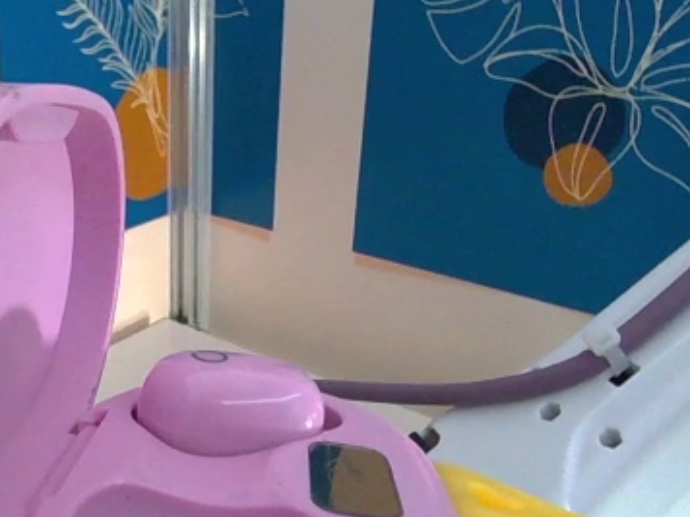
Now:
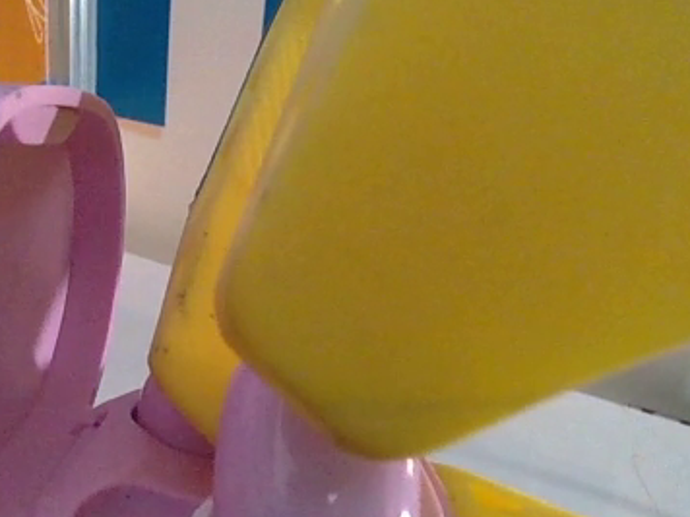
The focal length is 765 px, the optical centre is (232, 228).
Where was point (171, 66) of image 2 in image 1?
[279, 177]
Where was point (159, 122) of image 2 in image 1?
[268, 226]
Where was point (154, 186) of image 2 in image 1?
[263, 282]
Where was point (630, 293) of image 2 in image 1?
out of view
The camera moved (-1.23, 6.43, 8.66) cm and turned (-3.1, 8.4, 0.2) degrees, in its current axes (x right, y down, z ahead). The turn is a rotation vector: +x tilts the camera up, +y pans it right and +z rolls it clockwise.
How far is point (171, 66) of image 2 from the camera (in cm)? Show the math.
In image 1: (279, 177)
Lens distortion: small
With the camera's turn undone = (279, 177) rotated by (3.1, -8.4, -0.2) degrees = (166, 135)
Disparity in y = 135 - 66 = 69 px
Pixels from centre = 135 - 228 = -93 px
Depth = (focal length * move down - pixels from centre * move ahead) / disparity = (765 * 6.43 - (-93) * 8.66) / 69 = (4918.95 - (-805.38)) / 69 = 5724.33 / 69 = 83.0 cm
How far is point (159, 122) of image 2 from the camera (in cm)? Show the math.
In image 1: (268, 226)
Lens distortion: small
With the camera's turn undone = (268, 226) rotated by (3.1, -8.4, -0.2) degrees = (155, 184)
Disparity in y = 184 - 122 = 62 px
Pixels from centre = 184 - 228 = -44 px
Depth = (focal length * move down - pixels from centre * move ahead) / disparity = (765 * 6.43 - (-44) * 8.66) / 62 = (4918.95 - (-381.04)) / 62 = 5299.99 / 62 = 85.5 cm
